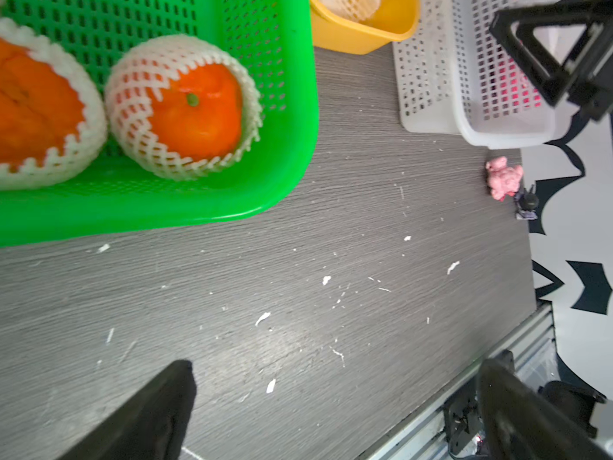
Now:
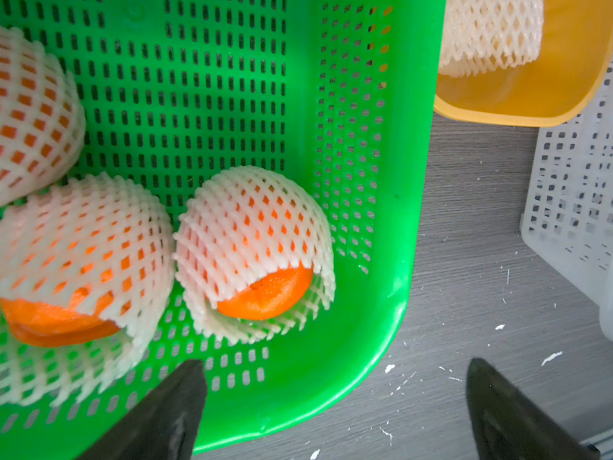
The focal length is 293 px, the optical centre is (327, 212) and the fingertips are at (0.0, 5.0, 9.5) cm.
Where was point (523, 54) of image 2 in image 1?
out of view
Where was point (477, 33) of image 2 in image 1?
out of view
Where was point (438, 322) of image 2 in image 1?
[358, 233]
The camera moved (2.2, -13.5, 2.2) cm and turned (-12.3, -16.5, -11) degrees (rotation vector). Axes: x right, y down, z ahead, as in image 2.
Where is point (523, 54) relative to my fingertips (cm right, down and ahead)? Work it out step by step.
Match in image 1: out of view, so can't triangulate
Depth ~ 20.1 cm
Right of the camera ~ 13.4 cm
Down from the camera ~ -10.1 cm
From the fingertips = (right, down, depth) - fingertips = (13.4, -10.1, 20.1) - (0.0, 5.0, 9.5) = (13.4, -15.1, 10.6) cm
Would the fingertips close on that exact spot? no
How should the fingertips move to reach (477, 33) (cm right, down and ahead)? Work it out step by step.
Match in image 1: out of view, so can't triangulate
Depth ~ 18.6 cm
Right of the camera ~ 9.5 cm
Down from the camera ~ -10.6 cm
From the fingertips = (right, down, depth) - fingertips = (9.5, -10.6, 18.6) - (0.0, 5.0, 9.5) = (9.5, -15.6, 9.1) cm
Would the fingertips close on that exact spot? no
